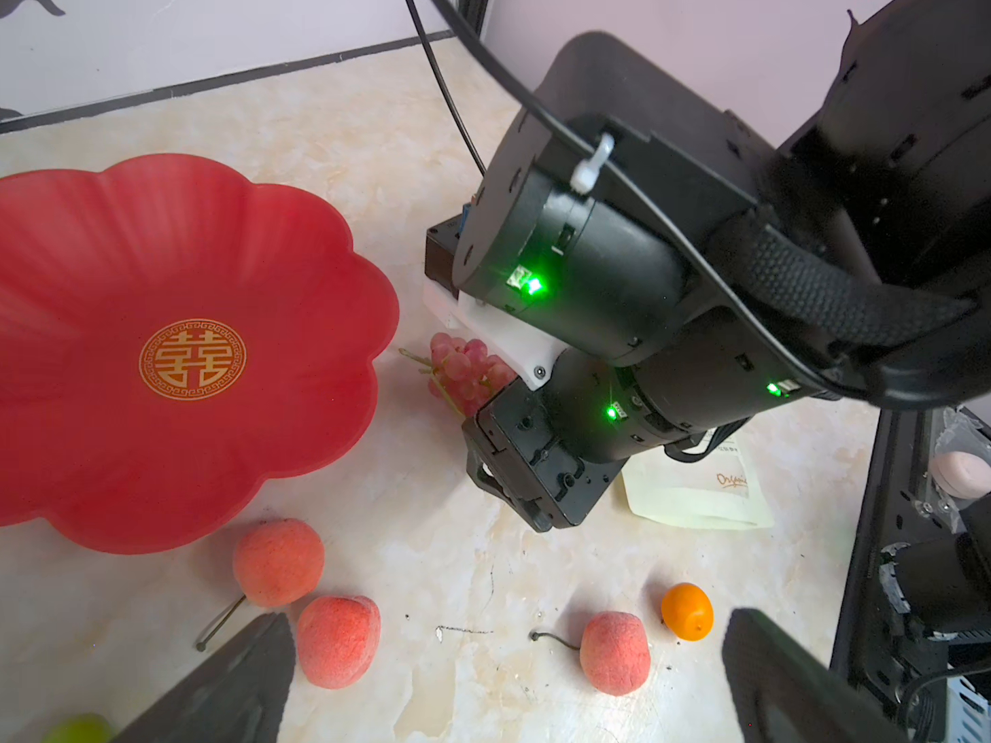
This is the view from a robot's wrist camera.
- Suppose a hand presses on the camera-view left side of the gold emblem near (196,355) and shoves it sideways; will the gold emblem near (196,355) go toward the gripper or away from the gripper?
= toward the gripper
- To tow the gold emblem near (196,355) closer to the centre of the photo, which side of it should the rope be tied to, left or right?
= right
